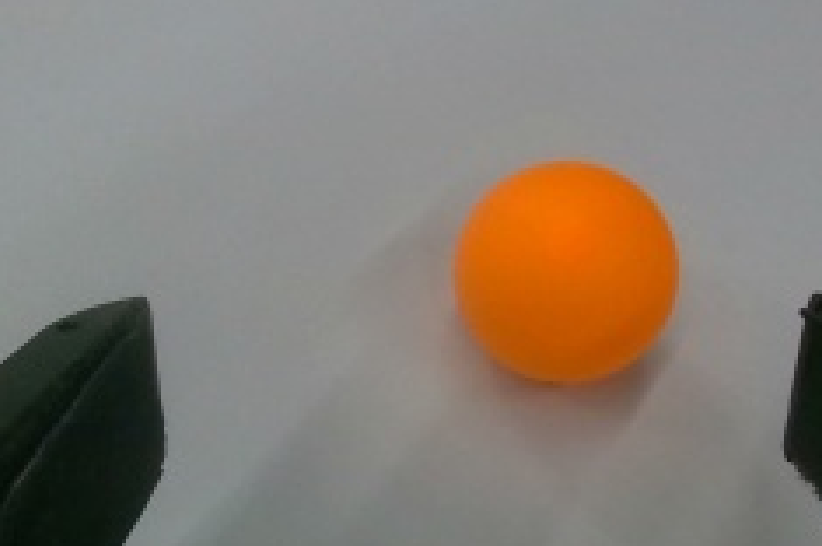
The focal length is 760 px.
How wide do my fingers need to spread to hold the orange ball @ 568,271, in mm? 37 mm.
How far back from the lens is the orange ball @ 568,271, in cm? 12.1 cm.
